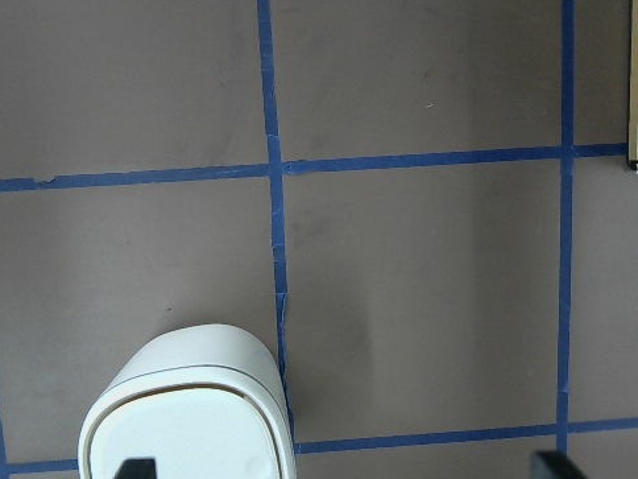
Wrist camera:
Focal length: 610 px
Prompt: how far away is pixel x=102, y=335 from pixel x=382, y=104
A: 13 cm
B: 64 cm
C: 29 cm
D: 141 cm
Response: C

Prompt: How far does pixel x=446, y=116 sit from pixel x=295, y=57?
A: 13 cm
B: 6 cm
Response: A

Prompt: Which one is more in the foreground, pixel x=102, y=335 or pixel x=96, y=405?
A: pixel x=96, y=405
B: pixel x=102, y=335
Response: A

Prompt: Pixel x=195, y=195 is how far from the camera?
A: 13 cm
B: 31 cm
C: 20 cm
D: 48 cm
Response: D

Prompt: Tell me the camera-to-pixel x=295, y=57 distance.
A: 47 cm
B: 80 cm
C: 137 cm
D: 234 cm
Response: A

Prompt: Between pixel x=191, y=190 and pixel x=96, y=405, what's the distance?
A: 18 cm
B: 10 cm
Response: A

